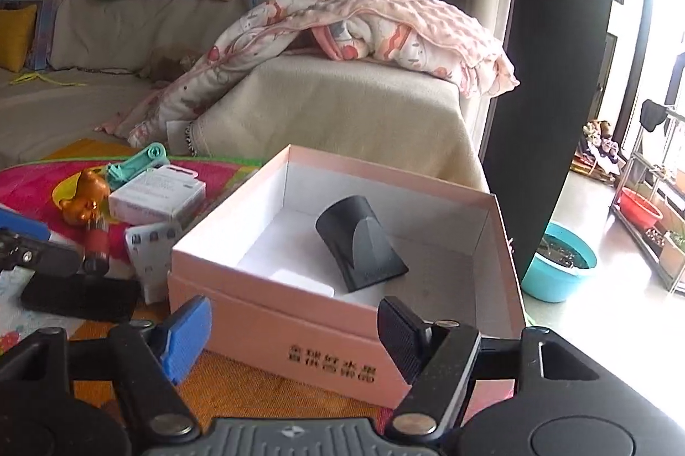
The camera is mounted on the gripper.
- What would you say the width of the black nozzle is?
[A] 1.8 in
[B] 1.2 in
- [A]
- closest to cam between the black nozzle and the open pink box?
[A] the black nozzle
[B] the open pink box
- [B]
- please estimate depth for the blue basin
[A] 88.5 in
[B] 42.5 in
[C] 29.4 in
[D] 61.3 in
- [B]
- longest dimension the black nozzle
[A] 2.0 in
[B] 2.9 in
[C] 6.0 in
[D] 4.2 in
- [B]
- What's the length of the vector from the black nozzle at pixel (359, 242) to the open pink box at pixel (342, 335)?
[A] 4.8 in
[B] 1.3 in
[C] 3.1 in
[D] 2.0 in
- [A]
